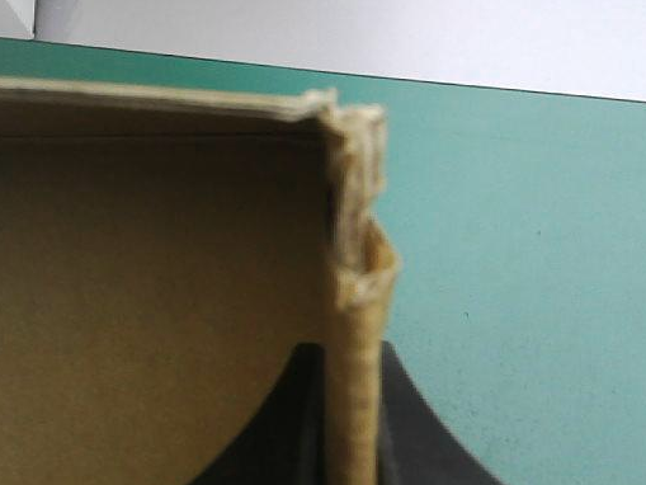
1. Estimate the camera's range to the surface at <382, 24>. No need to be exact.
180 centimeters.
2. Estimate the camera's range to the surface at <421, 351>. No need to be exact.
45 centimeters.
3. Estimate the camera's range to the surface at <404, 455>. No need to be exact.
8 centimeters.
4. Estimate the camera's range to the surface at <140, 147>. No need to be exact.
16 centimeters.
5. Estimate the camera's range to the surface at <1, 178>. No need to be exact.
16 centimeters.
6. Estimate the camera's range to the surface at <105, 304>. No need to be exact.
16 centimeters.
